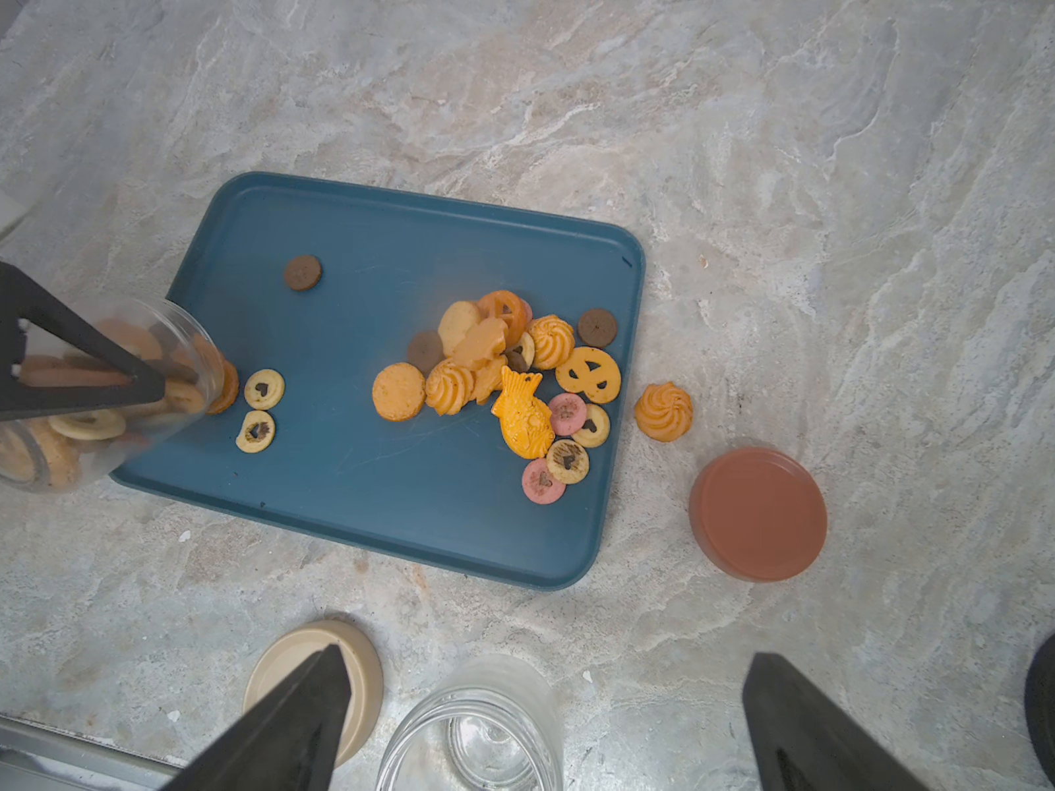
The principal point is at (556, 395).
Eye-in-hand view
What would the coordinates of the reddish-brown lid be in the camera's reference frame (x right, y up, z backward), in inches?
Answer: 5.6, -2.2, -11.4
